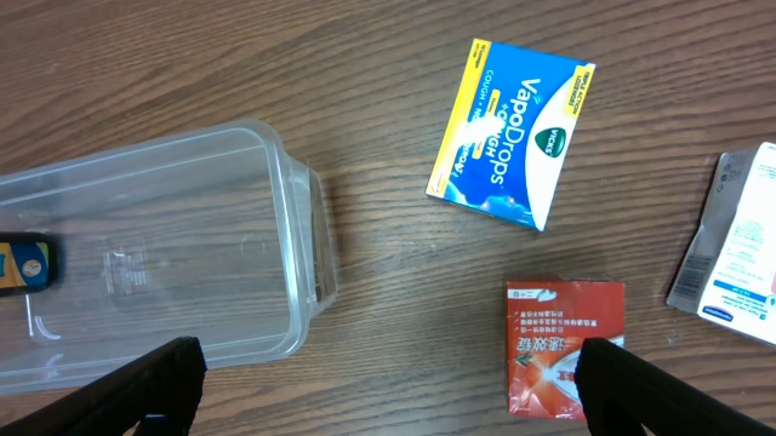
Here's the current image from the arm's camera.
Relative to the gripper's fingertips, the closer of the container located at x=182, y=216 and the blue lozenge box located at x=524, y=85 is the blue lozenge box.
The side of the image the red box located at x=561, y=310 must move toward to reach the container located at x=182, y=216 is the left.
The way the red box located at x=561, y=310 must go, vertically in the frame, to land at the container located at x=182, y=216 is up.
